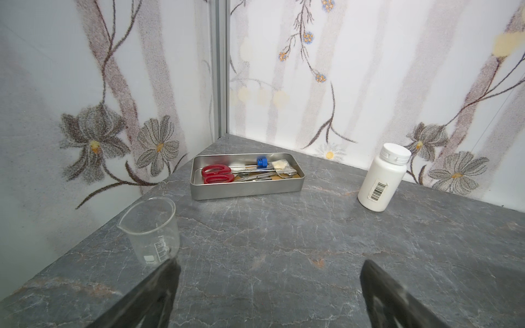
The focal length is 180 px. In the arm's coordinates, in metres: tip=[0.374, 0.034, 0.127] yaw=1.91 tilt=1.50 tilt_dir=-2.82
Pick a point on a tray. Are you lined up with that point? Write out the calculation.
Tray: pixel (247, 188)
Spot straight below the gripper: below the image
Offset right in the image ~ -0.019 m
Offset up in the image ~ 0.191 m
Image right, in the arm's axes = (cos(yaw), sin(yaw)) = (cos(1.91), sin(1.91)) = (-0.333, 0.943)
Image up, in the arm's axes = (-sin(yaw), cos(yaw)) = (-0.943, -0.333)
Move = offset right * image right + offset up * image up = -0.019 * (-0.333, 0.943) + 0.191 * (-0.943, -0.333) = (-0.174, -0.082) m
Goal = tip + move = (0.374, 0.034) + (-0.174, -0.082) = (0.200, -0.048) m
Distance to move = sqrt((-0.174)**2 + (-0.082)**2) = 0.192 m
Lined up (within 0.02 m)? 0.192 >= 0.02, so no
